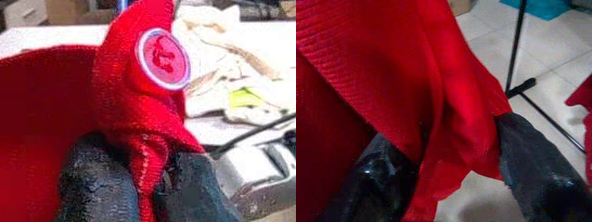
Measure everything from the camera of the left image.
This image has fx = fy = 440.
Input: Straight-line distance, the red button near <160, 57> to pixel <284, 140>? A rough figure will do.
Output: 352 mm
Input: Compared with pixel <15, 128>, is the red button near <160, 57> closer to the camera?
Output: yes
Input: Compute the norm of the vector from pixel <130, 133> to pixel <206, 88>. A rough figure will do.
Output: 711 mm
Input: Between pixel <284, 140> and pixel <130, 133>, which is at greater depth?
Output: pixel <284, 140>
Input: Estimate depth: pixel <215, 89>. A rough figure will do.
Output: 779 mm
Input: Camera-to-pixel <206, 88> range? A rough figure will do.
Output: 777 mm
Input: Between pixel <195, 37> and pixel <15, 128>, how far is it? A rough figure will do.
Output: 724 mm
